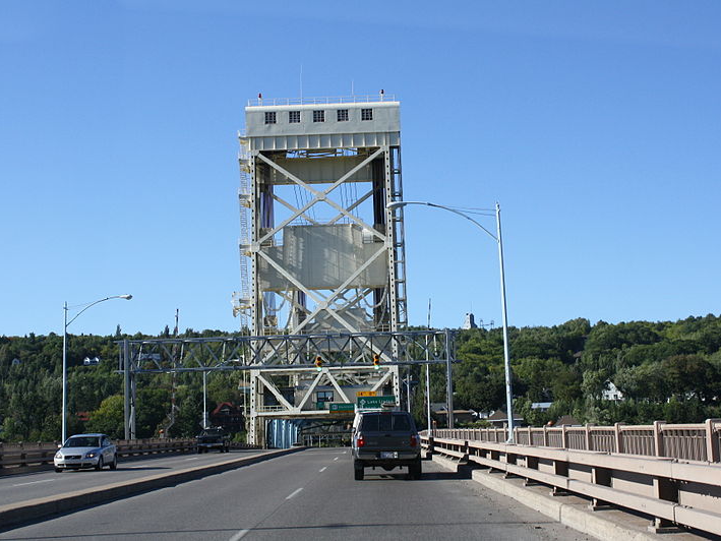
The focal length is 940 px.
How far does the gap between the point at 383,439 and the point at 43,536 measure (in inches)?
525

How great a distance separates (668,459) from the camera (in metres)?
10.5

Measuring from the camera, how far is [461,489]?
22.0m

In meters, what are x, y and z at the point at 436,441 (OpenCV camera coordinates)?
(3.46, 7.78, 42.93)

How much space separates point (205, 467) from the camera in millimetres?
30746

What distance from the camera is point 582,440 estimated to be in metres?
15.9

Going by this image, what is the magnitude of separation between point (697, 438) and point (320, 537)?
514cm

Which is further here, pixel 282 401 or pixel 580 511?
pixel 282 401

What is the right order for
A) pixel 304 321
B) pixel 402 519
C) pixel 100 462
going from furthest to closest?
1. pixel 304 321
2. pixel 100 462
3. pixel 402 519

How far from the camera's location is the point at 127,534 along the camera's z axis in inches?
526

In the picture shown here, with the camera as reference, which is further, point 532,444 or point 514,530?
point 532,444

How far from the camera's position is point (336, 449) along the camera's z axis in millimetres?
72488

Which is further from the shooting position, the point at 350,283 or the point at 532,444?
the point at 350,283

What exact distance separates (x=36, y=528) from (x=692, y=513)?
32.3 feet

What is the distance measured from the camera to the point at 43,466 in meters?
40.6

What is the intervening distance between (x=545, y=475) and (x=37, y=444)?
125 feet

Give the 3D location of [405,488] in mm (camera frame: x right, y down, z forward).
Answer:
(1072, 5229, 22648)

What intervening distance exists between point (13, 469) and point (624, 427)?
30169 millimetres

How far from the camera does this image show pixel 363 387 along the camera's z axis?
256ft

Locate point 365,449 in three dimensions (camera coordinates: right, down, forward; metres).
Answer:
(0.14, 4.85, 25.53)

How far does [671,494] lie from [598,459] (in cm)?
248

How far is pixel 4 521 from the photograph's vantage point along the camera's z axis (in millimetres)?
14625

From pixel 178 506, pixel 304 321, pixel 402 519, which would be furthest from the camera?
pixel 304 321
